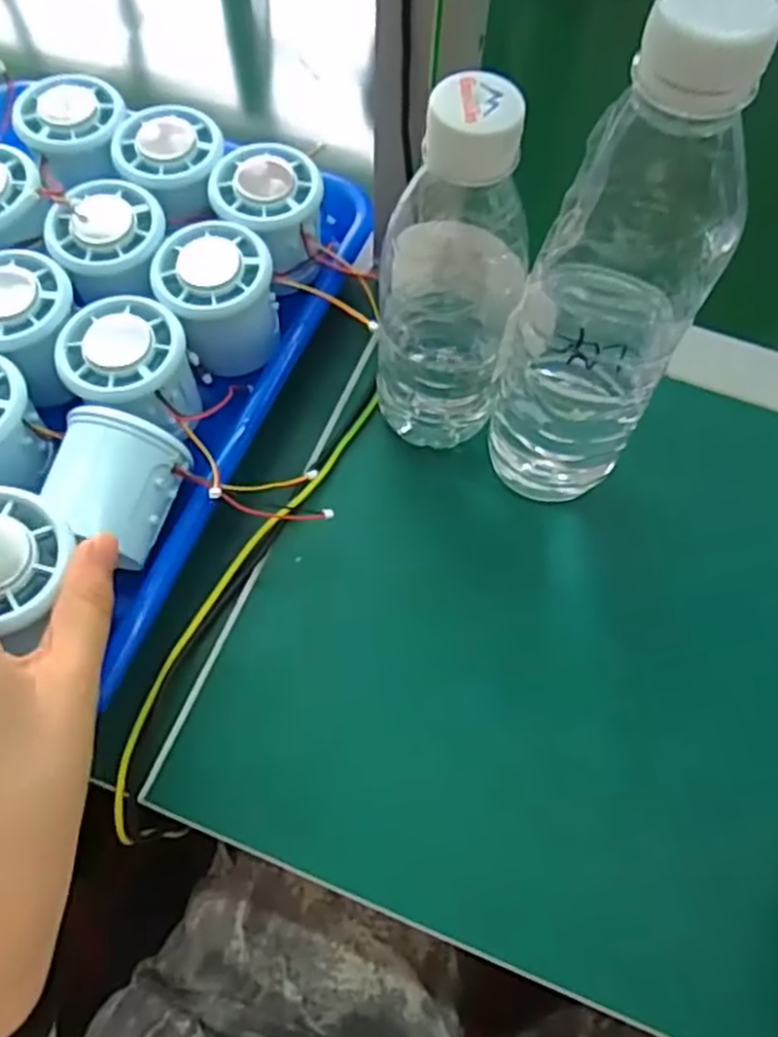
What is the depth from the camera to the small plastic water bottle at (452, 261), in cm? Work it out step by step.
Opposite edges: (459, 71), (450, 448)
Real span across the line of sight ≈ 16.1 cm
Span in pixels = sqrt((459 - 450)^2 + (448 - 71)^2) = 377 px
Focal length ≈ 770 px
Distance from the camera = focal length * real span / span in pixels = 770 * 16.1 / 377 = 32.9 cm
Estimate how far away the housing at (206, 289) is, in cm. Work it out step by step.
Opposite edges: (216, 220), (216, 376)
Real span across the line of sight ≈ 7.9 cm
Span in pixels = 376 - 220 = 156 px
Distance from the camera = focal length * real span / span in pixels = 770 * 7.9 / 156 = 39.0 cm
